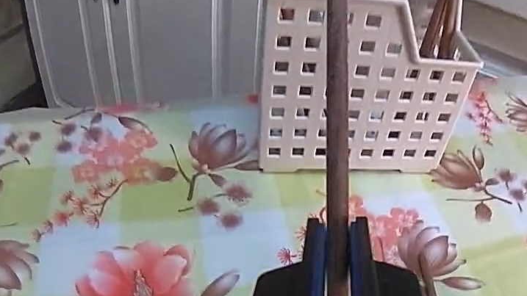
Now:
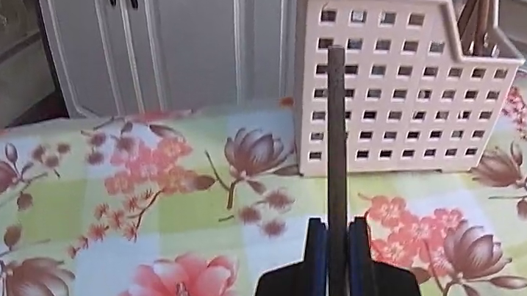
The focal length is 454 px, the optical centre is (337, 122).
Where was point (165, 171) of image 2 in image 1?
[130, 162]
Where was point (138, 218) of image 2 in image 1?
[101, 206]
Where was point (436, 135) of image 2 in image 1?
[394, 135]
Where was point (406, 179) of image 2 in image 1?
[364, 178]
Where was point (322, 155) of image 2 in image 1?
[281, 151]
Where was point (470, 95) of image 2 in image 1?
[428, 96]
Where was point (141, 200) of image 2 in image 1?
[105, 188]
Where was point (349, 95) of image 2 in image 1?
[307, 92]
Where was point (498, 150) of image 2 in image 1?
[460, 153]
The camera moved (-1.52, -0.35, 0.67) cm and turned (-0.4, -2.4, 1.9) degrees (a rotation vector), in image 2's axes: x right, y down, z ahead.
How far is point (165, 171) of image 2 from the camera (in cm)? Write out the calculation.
Match in image 1: (130, 162)
Lens distortion: too large to triangulate
Depth ≈ 31.7 cm
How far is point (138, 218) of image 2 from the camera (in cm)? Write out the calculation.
Match in image 1: (101, 206)
Lens distortion: too large to triangulate
Depth ≈ 28.0 cm
